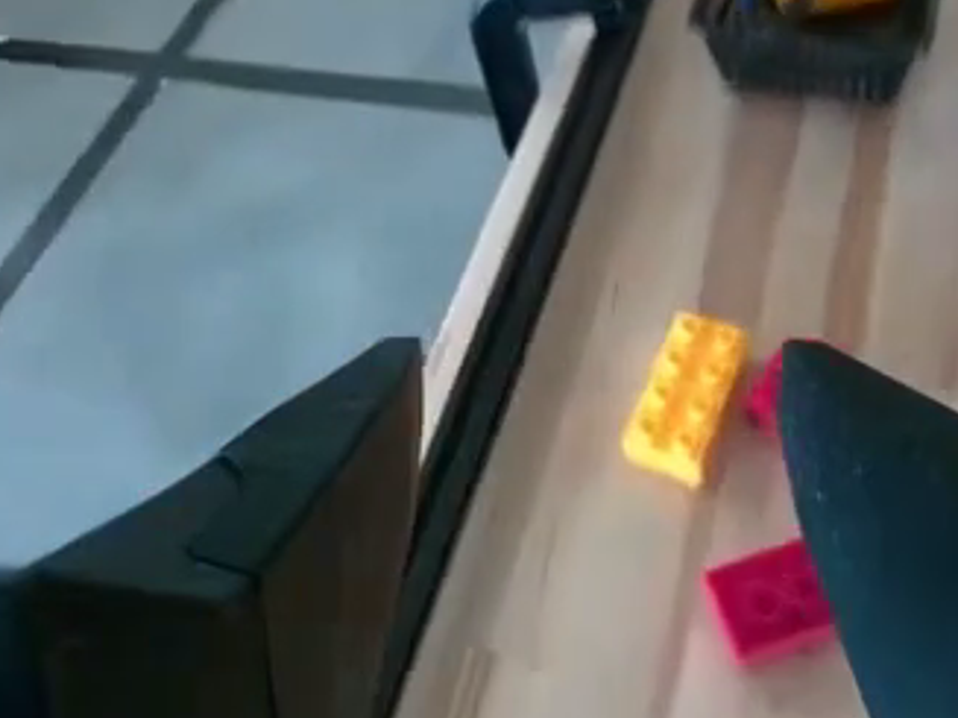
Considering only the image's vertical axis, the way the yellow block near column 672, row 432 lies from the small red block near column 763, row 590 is up.
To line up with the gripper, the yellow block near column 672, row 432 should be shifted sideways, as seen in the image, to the left.
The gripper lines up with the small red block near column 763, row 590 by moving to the right.
